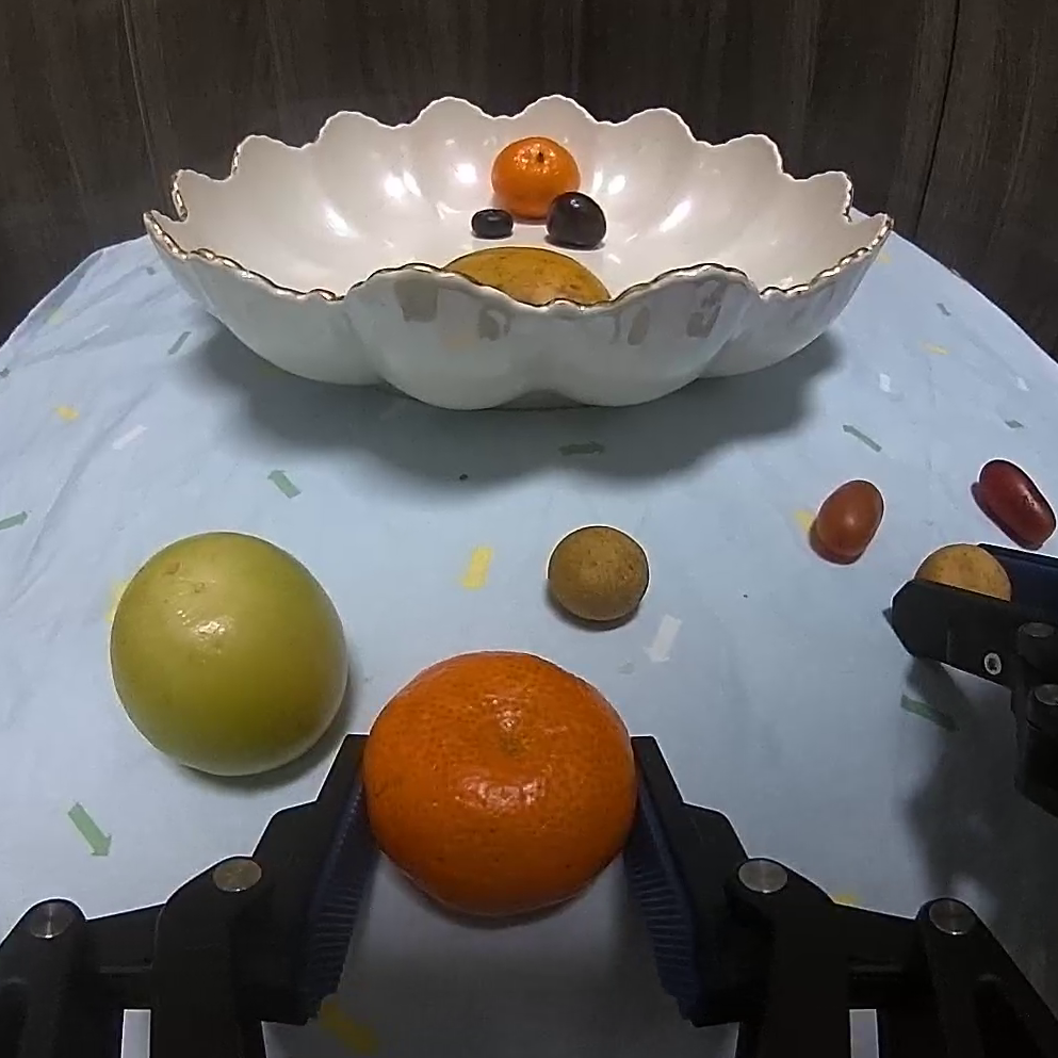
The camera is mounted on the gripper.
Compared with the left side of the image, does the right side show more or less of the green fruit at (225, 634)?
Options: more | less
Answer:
less
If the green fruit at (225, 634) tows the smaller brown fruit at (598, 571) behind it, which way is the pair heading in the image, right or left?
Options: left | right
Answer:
left
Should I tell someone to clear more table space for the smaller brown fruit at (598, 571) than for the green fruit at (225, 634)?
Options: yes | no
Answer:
no
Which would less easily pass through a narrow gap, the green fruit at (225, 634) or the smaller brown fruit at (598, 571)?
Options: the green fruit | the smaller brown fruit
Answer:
the green fruit
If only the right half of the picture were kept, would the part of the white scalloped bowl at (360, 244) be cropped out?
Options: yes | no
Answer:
yes
